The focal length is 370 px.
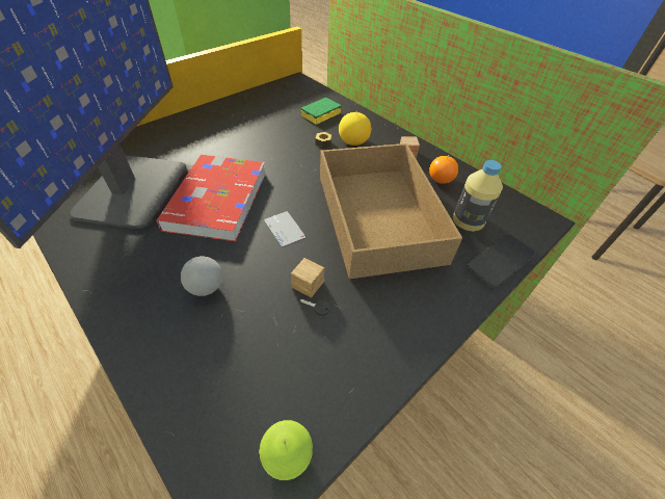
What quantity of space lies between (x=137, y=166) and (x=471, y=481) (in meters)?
1.254

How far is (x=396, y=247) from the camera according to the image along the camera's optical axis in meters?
0.630

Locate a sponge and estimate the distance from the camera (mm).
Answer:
[320,110], 1021 mm

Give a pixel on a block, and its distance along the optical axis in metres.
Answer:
[308, 278], 0.616 metres

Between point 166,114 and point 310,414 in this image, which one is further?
point 166,114

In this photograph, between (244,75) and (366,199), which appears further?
(244,75)

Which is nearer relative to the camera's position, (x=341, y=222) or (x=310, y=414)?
(x=310, y=414)

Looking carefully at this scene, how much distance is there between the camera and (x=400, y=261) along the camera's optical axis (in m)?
0.662

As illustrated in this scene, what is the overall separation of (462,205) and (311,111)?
0.514m

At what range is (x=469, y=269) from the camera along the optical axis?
69.2 centimetres

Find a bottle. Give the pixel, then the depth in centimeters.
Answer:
(478, 197), 70.2 centimeters

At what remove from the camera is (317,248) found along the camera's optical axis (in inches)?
28.19

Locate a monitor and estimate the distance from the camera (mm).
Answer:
[79,112], 624 mm

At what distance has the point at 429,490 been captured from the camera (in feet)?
3.509

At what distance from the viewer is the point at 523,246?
2.398ft

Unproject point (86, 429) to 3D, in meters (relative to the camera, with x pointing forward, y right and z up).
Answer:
(1.138, -0.762, -0.559)

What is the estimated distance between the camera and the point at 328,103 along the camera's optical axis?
3.446ft

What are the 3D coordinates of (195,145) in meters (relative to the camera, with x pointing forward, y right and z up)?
(0.931, -0.347, 0.265)

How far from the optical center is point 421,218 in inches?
30.72

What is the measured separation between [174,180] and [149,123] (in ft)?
0.945

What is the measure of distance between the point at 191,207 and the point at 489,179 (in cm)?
58.0
